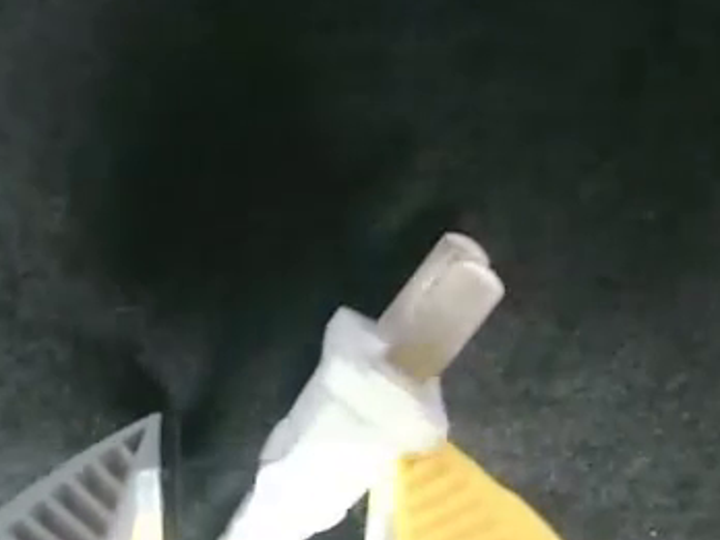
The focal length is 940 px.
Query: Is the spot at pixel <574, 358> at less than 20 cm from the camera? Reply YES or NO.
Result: YES
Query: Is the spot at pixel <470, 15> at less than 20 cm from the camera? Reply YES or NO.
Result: YES
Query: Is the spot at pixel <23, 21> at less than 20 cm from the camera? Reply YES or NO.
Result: YES
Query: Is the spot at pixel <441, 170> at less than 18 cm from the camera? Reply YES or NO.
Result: YES
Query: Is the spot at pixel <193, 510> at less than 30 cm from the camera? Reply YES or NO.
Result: YES
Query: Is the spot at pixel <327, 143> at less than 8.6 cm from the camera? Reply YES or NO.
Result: NO
